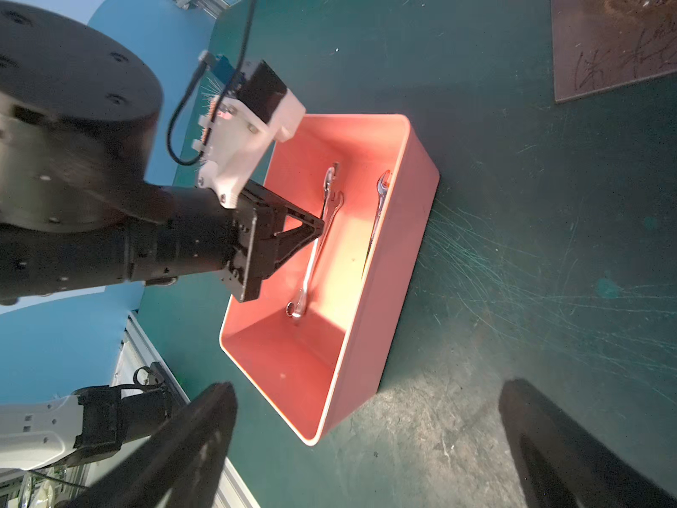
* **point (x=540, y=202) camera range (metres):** 0.21
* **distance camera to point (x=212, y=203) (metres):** 0.20
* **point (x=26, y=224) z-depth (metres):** 0.14
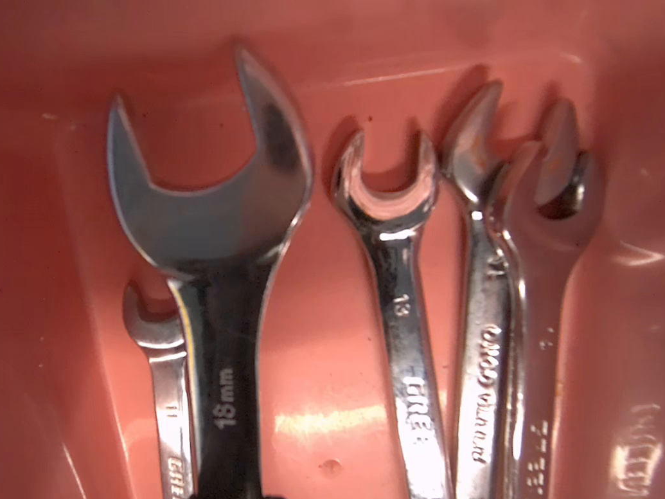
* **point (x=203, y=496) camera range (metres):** 0.08
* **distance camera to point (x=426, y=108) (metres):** 0.11
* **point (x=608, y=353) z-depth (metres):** 0.13
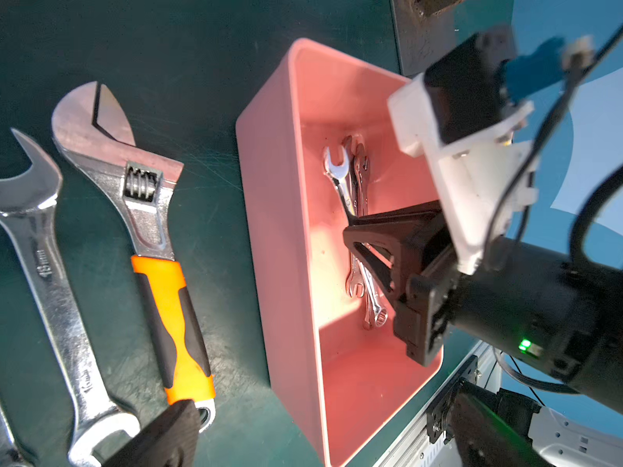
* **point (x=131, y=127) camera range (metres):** 0.15
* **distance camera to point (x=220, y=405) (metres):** 0.20
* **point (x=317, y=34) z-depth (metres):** 0.22
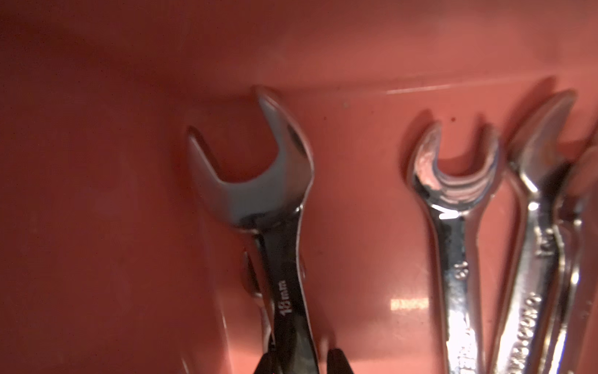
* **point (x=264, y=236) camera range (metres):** 0.08
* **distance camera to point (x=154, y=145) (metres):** 0.08
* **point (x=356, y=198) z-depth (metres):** 0.08
